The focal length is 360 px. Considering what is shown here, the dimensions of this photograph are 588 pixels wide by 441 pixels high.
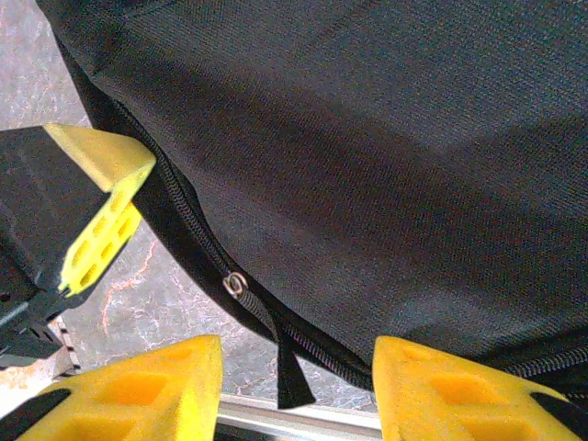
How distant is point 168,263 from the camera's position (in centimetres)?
34.8

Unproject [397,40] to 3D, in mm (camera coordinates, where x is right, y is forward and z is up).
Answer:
(34, 120, 59)

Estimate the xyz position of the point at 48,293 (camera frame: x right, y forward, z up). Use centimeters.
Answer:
(-8.2, 11.7, -2.5)

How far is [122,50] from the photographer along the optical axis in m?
0.147

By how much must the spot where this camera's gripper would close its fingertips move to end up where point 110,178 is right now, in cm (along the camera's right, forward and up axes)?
(-6.8, 3.6, 4.9)

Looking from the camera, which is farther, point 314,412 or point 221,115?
point 314,412

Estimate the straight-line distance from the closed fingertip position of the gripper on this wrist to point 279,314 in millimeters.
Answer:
49

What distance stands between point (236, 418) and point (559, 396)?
355 millimetres

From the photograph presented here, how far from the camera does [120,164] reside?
135 mm

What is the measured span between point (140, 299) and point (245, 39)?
332mm

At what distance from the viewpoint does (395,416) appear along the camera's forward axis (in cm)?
7.2

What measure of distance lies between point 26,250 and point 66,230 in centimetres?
1.2

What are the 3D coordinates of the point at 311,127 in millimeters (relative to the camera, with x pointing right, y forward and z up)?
(6, 145, 36)

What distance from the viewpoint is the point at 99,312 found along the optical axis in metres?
0.438

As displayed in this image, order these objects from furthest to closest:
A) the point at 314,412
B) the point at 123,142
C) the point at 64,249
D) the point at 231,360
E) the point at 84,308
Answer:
1. the point at 84,308
2. the point at 231,360
3. the point at 314,412
4. the point at 123,142
5. the point at 64,249

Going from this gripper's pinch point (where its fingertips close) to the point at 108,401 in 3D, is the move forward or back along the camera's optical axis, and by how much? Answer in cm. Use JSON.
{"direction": "back", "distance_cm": 3.0}

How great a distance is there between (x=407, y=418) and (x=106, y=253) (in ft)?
0.421

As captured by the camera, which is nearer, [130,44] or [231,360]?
[130,44]

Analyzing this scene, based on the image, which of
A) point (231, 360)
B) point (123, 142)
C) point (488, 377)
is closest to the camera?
point (488, 377)

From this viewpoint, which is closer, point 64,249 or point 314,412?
point 64,249

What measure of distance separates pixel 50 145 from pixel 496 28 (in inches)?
5.96

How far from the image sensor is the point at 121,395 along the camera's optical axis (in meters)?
0.068

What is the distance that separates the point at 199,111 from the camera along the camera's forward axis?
150mm

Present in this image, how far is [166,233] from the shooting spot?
16.1 cm

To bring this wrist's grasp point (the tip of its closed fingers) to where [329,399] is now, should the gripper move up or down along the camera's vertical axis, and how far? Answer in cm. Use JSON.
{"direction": "down", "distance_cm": 11.3}

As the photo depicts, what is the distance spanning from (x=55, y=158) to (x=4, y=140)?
16mm

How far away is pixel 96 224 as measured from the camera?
0.129 meters
